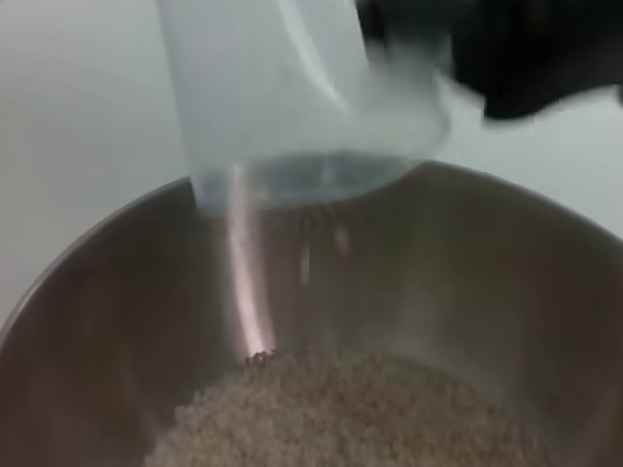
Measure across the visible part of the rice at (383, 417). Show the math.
Physical span ≈ 12.5 cm
Edges: (177, 417), (509, 417)
Span in the image = 509 - 177 = 332 px
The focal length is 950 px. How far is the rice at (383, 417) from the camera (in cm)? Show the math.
Distance = focal length × physical span / span in the image = 950 × 12.5 / 332 = 35.8 cm
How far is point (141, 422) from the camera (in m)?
0.348
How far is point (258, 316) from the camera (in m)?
0.384
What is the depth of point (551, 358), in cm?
35.5
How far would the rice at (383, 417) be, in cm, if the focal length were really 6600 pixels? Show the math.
Distance = focal length × physical span / span in the image = 6600 × 12.5 / 332 = 248.5 cm
